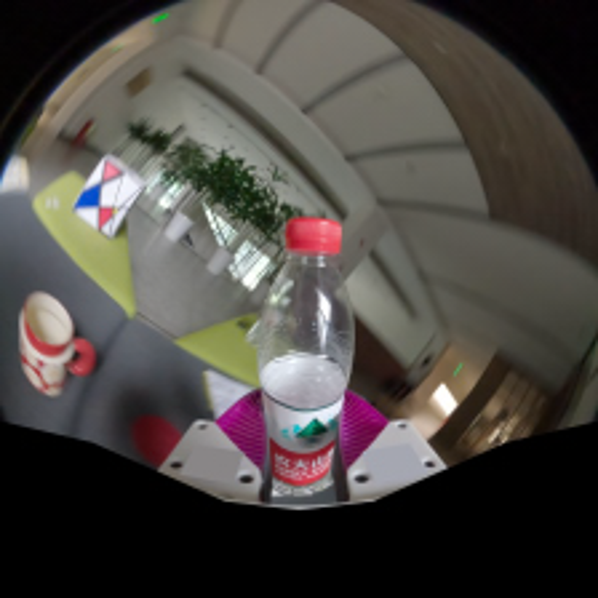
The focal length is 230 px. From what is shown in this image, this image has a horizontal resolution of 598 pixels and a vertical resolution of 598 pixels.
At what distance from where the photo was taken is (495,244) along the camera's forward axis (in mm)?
2381

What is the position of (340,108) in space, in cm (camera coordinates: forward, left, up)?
(250.1, -59.9, 277.6)

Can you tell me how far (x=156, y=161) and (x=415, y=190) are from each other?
5902mm

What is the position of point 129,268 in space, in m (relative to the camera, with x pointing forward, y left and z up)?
(0.569, 0.520, 0.092)

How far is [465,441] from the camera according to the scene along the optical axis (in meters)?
4.00

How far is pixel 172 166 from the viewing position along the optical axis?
4.40 m

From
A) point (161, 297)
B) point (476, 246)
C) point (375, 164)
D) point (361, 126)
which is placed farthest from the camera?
point (375, 164)

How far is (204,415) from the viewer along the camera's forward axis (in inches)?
14.59

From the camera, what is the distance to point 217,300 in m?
2.56

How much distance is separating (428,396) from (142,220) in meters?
8.88

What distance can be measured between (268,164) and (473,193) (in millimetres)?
5702

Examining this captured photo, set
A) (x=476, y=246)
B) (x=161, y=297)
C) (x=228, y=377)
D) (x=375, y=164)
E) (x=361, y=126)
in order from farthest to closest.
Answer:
1. (x=375, y=164)
2. (x=476, y=246)
3. (x=361, y=126)
4. (x=161, y=297)
5. (x=228, y=377)

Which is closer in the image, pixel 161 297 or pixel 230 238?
pixel 161 297

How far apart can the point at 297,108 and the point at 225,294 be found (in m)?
3.38

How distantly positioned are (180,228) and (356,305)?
5.96m

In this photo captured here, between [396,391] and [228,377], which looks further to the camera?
[396,391]

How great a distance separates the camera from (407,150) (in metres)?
2.45

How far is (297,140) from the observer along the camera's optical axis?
396.8 centimetres

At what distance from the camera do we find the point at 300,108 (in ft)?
9.89

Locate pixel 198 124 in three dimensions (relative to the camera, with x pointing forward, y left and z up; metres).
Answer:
(5.058, 3.056, 5.298)

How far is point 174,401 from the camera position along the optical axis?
338 millimetres

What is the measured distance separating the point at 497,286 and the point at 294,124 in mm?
4740

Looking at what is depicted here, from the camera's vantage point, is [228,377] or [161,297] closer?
[228,377]
